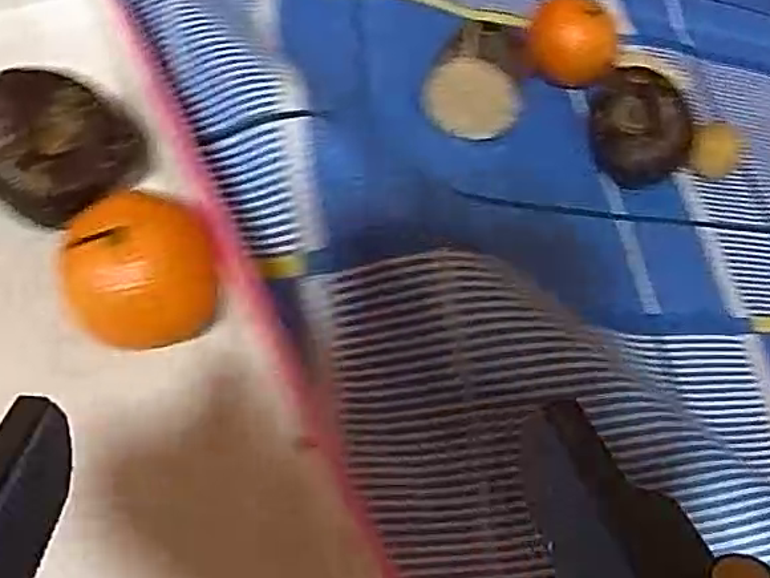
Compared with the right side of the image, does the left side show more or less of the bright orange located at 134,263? more
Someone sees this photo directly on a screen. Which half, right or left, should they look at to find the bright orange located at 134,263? left
